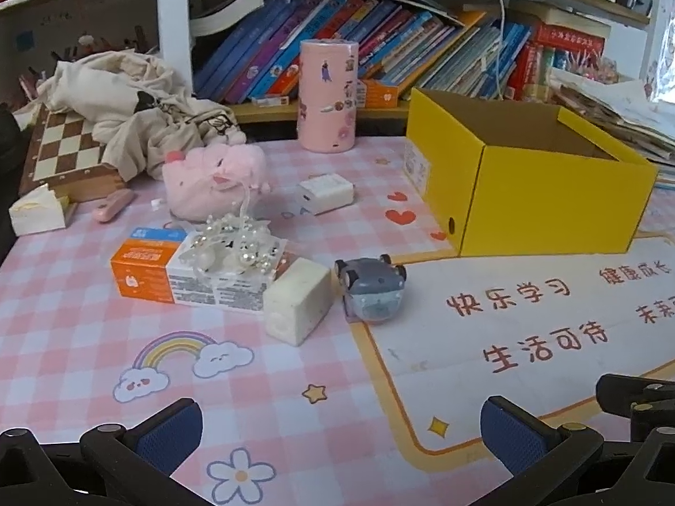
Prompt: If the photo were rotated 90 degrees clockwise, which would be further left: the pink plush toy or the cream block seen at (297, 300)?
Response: the cream block

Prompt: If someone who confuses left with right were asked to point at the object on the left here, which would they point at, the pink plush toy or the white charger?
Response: the white charger

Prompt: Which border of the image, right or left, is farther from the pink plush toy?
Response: right

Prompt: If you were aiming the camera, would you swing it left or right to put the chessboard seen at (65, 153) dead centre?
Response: left

